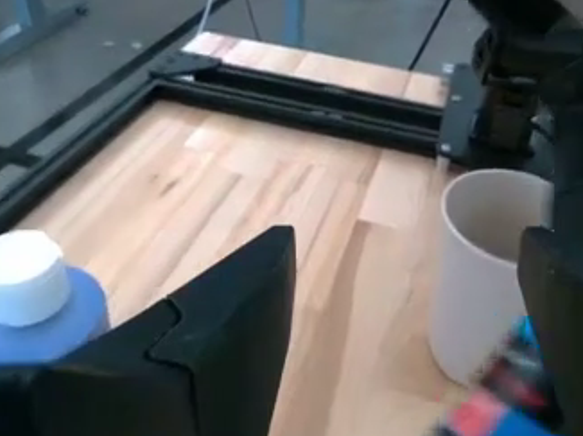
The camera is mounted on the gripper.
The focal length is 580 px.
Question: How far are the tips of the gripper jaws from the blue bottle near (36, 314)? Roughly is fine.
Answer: 158 mm

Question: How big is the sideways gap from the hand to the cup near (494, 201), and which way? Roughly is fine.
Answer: right by 72 mm

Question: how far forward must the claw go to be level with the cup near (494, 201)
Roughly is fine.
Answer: 229 mm

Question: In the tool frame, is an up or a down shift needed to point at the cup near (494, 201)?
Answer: down

